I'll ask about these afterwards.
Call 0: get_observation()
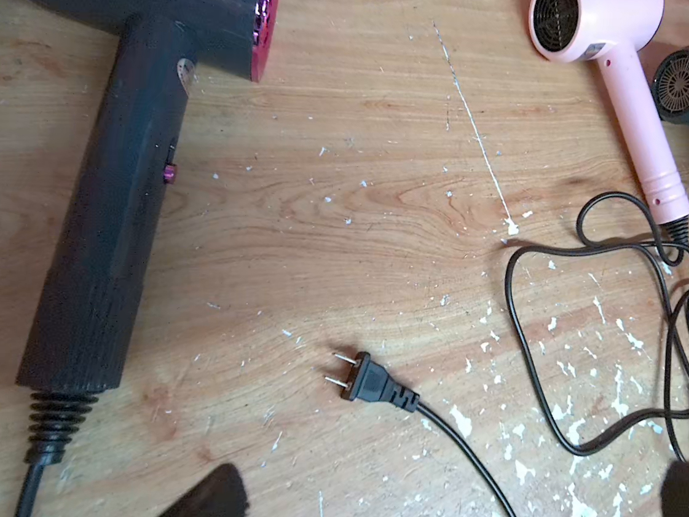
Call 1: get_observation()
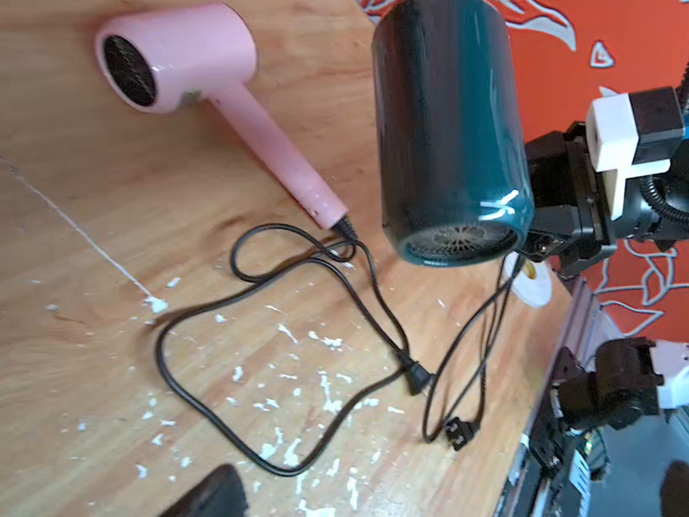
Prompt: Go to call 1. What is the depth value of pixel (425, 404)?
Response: 43.3 centimeters.

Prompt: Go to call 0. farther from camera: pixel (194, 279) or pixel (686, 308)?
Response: Pixel (686, 308).

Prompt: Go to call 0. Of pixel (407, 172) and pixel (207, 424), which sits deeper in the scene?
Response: Pixel (407, 172).

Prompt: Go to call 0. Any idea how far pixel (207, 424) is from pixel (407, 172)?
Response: 18.6 centimeters.

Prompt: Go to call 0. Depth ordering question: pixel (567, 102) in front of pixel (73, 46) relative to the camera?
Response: No.

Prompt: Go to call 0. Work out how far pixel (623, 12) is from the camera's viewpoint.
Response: 30.7 centimeters.

